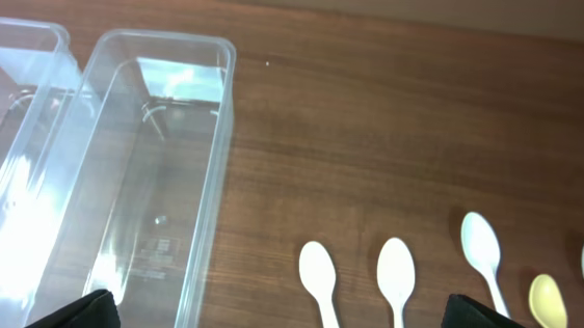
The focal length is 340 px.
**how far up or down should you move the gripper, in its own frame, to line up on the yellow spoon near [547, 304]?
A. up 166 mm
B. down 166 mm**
B. down 166 mm

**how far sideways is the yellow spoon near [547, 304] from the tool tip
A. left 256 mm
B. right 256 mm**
B. right 256 mm

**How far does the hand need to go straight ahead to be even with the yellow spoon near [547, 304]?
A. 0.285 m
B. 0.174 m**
B. 0.174 m

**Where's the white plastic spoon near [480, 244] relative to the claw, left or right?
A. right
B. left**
A. right

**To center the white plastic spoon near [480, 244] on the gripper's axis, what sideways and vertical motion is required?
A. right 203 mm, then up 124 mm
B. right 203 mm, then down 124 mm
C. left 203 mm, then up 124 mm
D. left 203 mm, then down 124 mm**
B. right 203 mm, then down 124 mm

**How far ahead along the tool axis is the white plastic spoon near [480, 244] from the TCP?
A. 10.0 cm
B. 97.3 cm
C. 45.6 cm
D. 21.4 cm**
D. 21.4 cm

